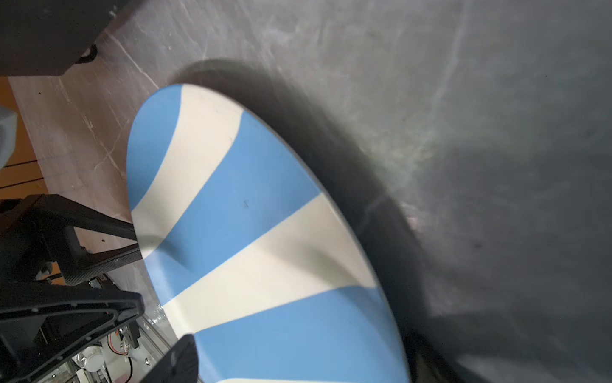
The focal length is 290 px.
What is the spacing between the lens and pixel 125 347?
42.4 cm

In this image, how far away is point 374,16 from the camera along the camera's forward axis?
7.3cm

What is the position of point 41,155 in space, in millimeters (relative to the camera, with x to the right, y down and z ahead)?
(-445, -57, 470)

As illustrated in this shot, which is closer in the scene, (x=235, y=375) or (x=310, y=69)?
(x=310, y=69)

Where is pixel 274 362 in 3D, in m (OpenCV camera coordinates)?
(-0.017, 0.082, 0.149)

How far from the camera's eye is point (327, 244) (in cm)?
9.6

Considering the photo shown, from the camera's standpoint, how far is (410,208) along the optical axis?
0.08 meters

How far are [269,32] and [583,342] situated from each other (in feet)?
0.38

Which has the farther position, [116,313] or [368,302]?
[116,313]

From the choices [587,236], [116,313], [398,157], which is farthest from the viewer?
[116,313]

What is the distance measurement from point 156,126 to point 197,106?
39mm

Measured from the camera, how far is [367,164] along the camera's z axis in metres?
0.09

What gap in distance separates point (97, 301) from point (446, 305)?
17.1cm

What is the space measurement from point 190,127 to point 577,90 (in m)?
0.12

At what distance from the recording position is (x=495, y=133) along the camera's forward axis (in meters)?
0.07

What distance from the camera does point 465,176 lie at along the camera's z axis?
0.07 metres

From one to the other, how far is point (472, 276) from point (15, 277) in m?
0.25

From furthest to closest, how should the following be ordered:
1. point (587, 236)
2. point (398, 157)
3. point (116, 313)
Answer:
point (116, 313) > point (398, 157) > point (587, 236)

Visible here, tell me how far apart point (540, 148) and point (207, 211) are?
5.05 inches

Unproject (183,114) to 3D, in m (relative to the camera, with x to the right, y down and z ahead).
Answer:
(-0.054, -0.032, 0.125)

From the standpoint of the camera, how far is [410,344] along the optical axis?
0.311ft

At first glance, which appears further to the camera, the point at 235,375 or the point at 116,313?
the point at 235,375

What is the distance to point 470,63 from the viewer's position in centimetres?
6.4
